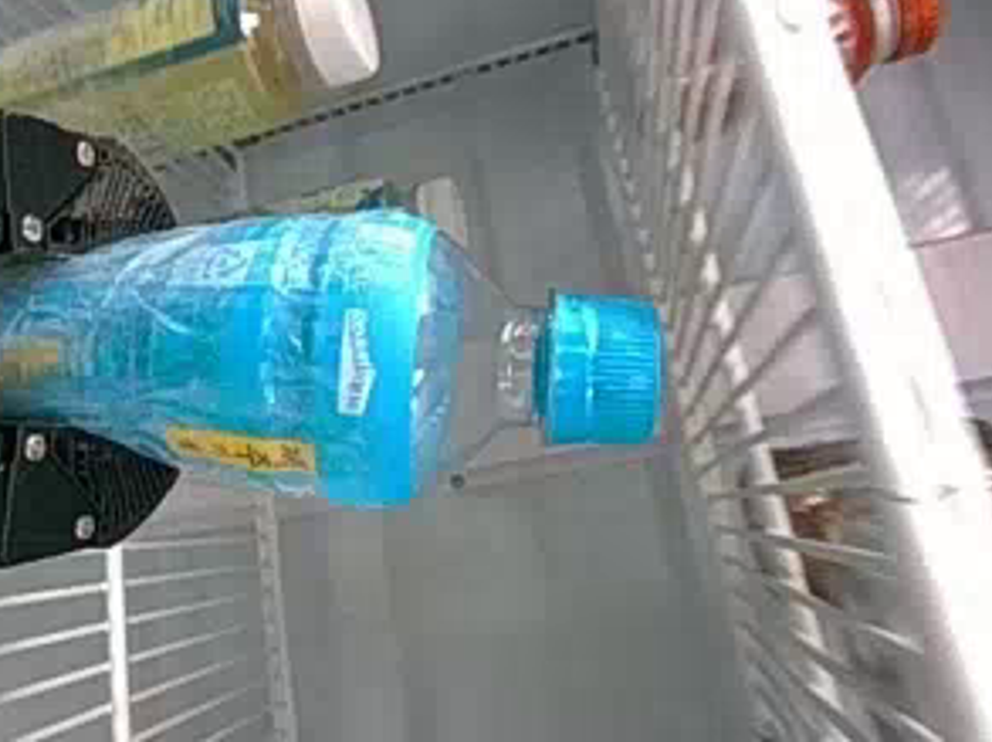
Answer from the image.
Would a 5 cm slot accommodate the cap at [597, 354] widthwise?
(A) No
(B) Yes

B

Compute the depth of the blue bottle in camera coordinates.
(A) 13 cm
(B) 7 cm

A

